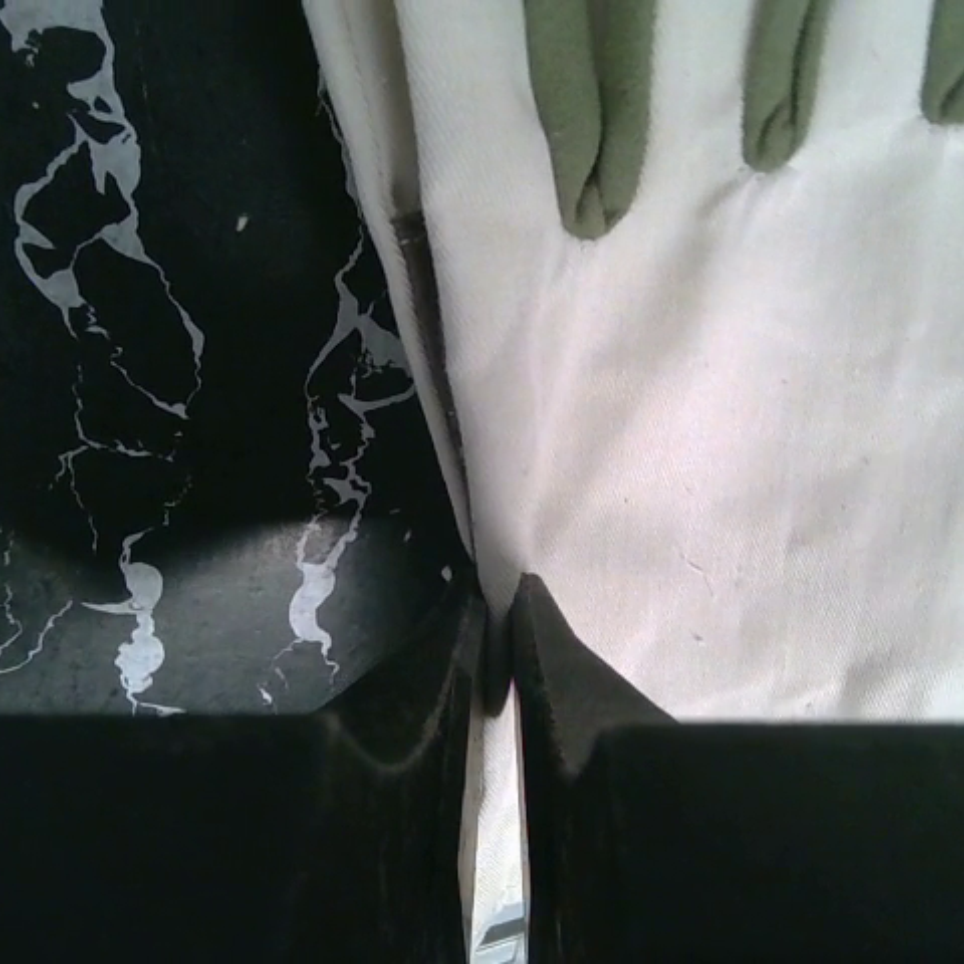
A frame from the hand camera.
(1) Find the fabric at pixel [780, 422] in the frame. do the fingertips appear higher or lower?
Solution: Lower
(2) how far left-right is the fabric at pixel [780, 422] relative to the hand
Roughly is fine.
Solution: Right by 5 centimeters
